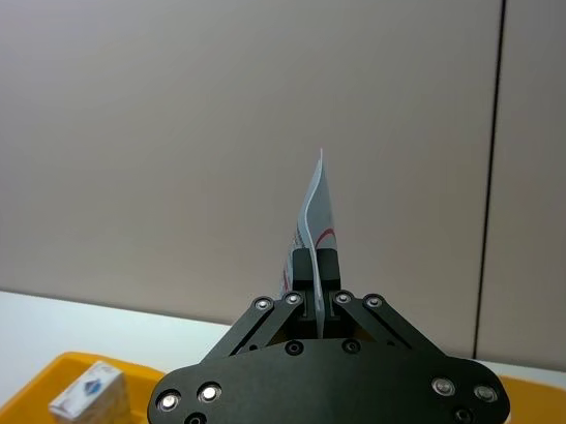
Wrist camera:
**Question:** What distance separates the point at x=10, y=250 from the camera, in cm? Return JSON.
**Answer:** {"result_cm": 70.6}

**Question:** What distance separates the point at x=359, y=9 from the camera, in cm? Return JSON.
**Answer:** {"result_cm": 38.0}

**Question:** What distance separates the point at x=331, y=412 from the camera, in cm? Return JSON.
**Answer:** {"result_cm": 9.8}

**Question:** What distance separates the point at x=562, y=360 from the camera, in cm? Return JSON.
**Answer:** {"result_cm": 45.6}

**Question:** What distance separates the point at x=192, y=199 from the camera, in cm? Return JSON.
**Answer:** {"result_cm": 52.8}

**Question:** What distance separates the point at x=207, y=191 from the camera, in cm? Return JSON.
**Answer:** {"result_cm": 51.5}

